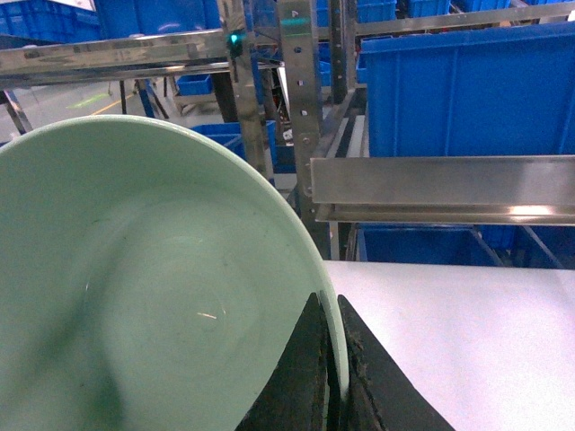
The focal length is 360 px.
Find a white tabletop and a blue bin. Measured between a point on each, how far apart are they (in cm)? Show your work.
White tabletop: pixel (467, 341), depth ≈ 47.1 cm
Blue bin: pixel (467, 93), depth ≈ 46.0 cm
Difference in the image plane ≈ 32.0 cm
Depth difference = 47.1 - 46.0 = 1.1 cm
Distance = √(difference in the image plane² + depth difference²) = √(32.0² + 1.1²) = 32.0 cm
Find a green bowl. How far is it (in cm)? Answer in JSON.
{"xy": [153, 287], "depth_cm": 13.0}
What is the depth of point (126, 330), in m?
0.13
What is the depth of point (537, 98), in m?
0.45
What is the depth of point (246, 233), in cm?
11.7
